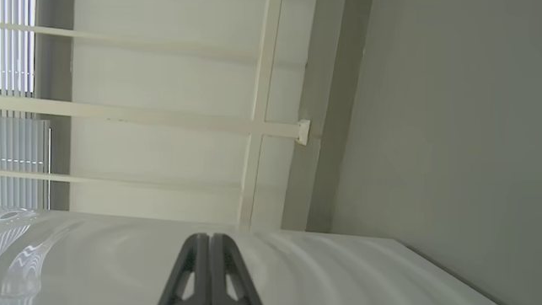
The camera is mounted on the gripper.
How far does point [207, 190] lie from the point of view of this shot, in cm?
Approximately 122.8 cm.
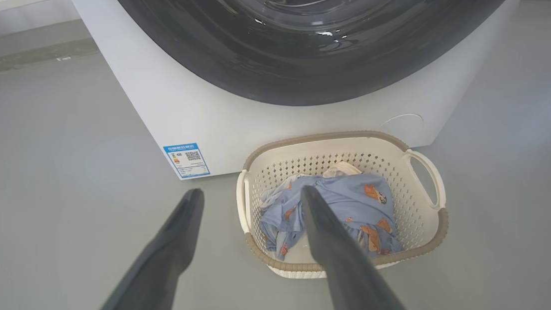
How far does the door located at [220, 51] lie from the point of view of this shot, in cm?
Approximately 29.7 cm.
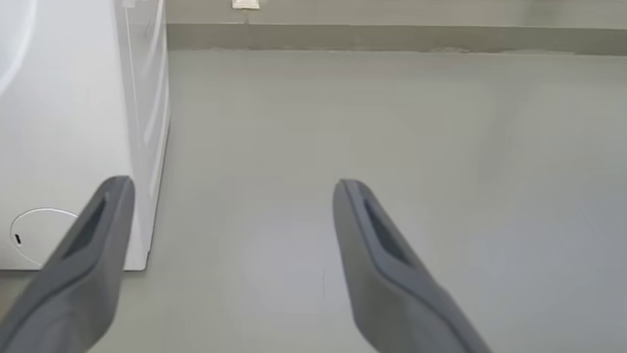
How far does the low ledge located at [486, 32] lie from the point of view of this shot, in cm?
Approximately 131.8 cm.
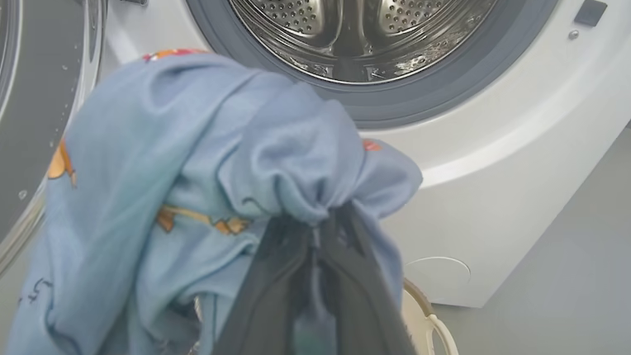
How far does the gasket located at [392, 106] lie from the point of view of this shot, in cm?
Approximately 40.3 cm.
